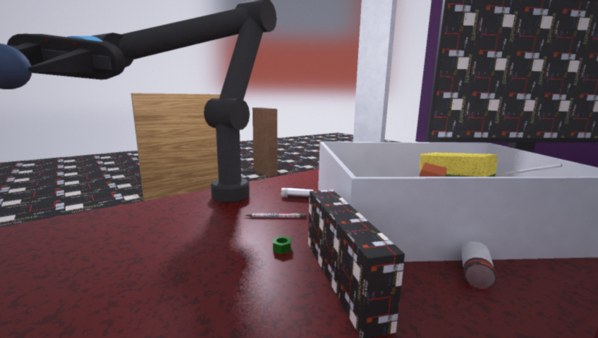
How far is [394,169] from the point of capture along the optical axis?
68.3cm

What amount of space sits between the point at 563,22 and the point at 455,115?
0.319 m

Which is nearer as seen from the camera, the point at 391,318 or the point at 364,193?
the point at 391,318

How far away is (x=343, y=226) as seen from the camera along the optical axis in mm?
314

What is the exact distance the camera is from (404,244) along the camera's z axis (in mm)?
401

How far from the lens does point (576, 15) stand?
2.267 ft

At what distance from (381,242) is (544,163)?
45.9 centimetres

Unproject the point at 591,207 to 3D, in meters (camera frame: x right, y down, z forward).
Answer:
(0.403, 0.053, 0.406)

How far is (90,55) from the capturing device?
1.363ft

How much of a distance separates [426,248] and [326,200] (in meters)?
0.156

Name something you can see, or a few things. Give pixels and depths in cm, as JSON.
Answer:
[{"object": "monitor", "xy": [516, 72], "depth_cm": 71.2}, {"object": "box", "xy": [356, 263], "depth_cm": 27.8}, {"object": "battery", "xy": [295, 193], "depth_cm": 63.8}, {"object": "pencil", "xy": [276, 215], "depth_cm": 54.2}]

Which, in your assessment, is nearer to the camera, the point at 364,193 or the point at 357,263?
the point at 357,263

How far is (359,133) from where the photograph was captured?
95.66 inches

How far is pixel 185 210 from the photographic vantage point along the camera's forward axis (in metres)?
0.573

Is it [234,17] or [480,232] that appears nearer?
[480,232]

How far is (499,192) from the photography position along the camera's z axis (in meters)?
0.391

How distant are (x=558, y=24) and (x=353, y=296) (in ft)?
2.731

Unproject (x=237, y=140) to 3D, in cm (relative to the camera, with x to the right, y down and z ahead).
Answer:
(-12.8, -5.9, 60.8)
